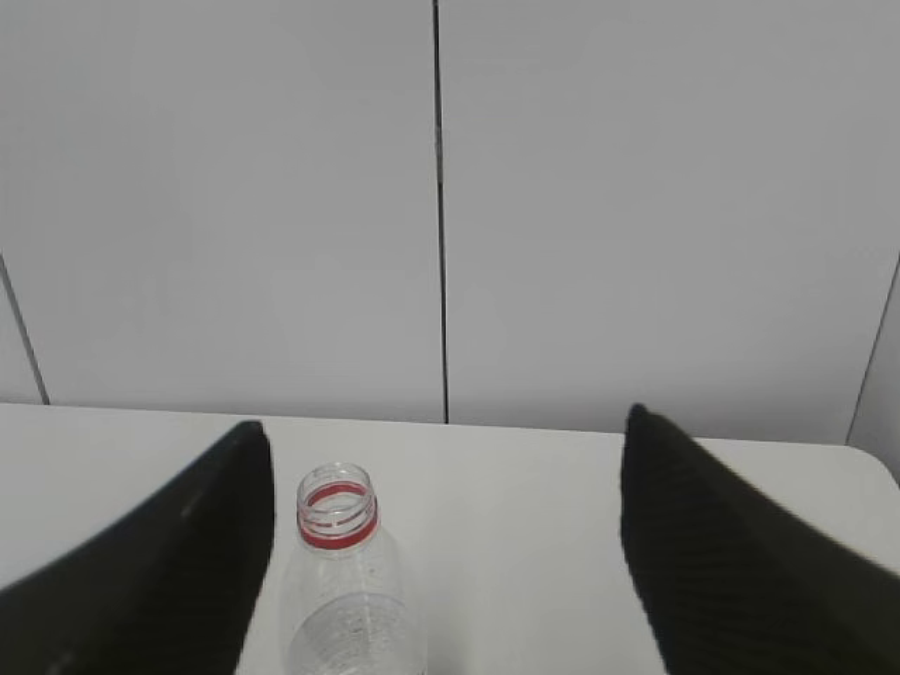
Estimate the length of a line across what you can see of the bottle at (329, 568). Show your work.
Actual size ≈ 4.9 cm
Edges: (287, 568), (405, 568)
Apparent size = 405 − 287 = 118 px
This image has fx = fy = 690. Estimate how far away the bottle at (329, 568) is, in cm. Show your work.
Depth = focal length × actual size / apparent size = 690 × 4.9 / 118 = 28.7 cm
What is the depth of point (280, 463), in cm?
60.9
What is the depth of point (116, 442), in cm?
63.9
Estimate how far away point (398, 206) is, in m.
0.582
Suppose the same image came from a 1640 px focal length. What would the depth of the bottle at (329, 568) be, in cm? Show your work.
Depth = focal length × actual size / apparent size = 1640 × 4.9 / 118 = 68.1 cm
